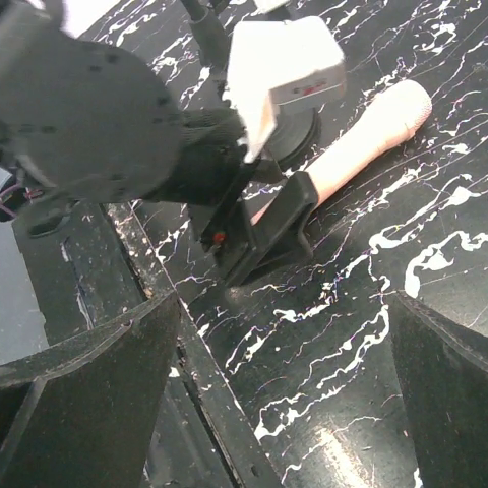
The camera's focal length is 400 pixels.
end effector lateral offset to the pale pink-cream microphone:
right: 97 millimeters
